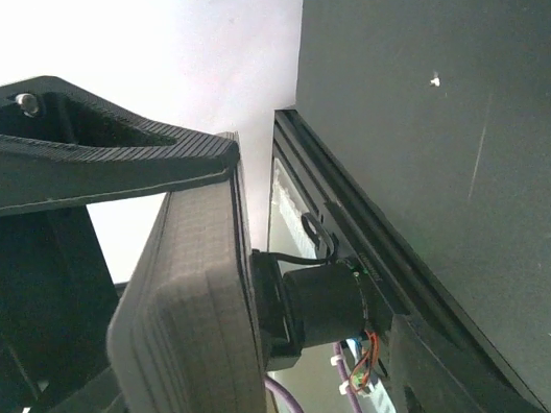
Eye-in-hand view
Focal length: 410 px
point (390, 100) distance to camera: 0.285 meters
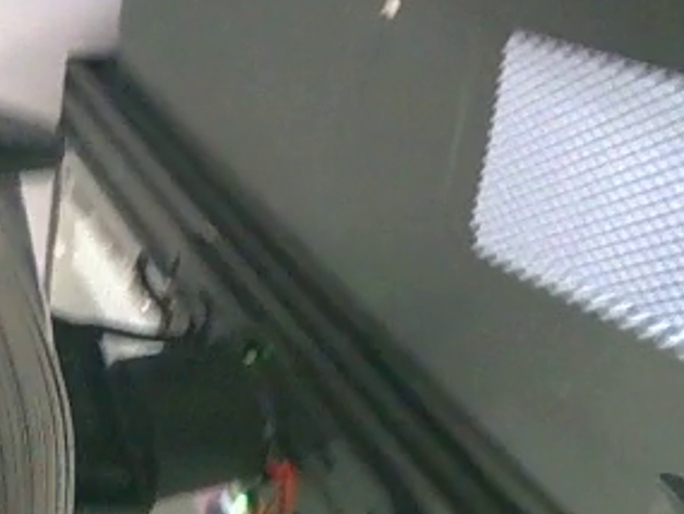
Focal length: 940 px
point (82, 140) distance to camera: 0.598 meters
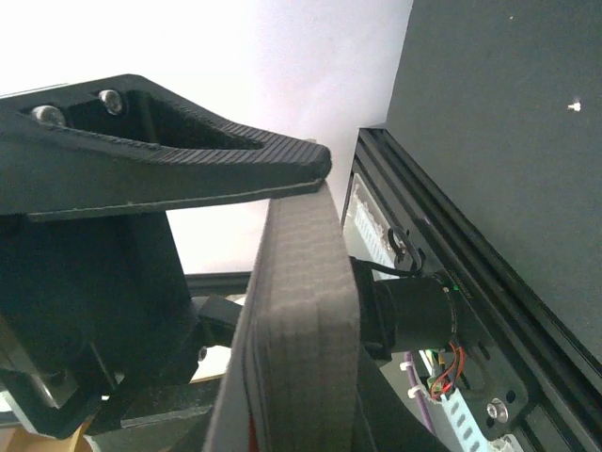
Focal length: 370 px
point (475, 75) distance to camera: 0.294 meters
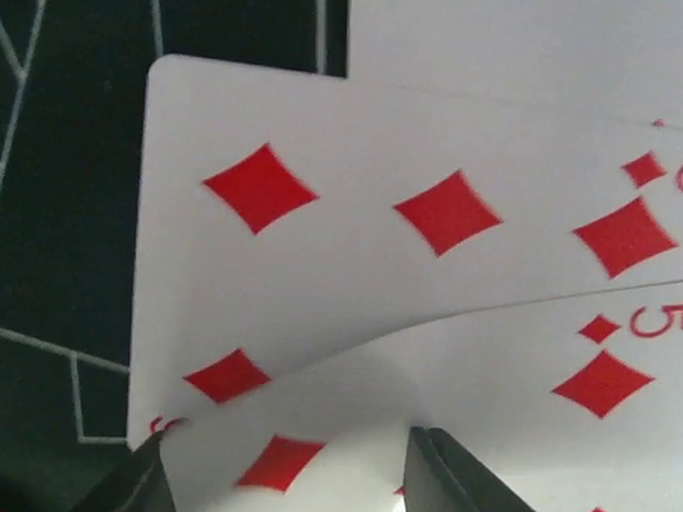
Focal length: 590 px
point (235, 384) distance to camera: 0.089 meters
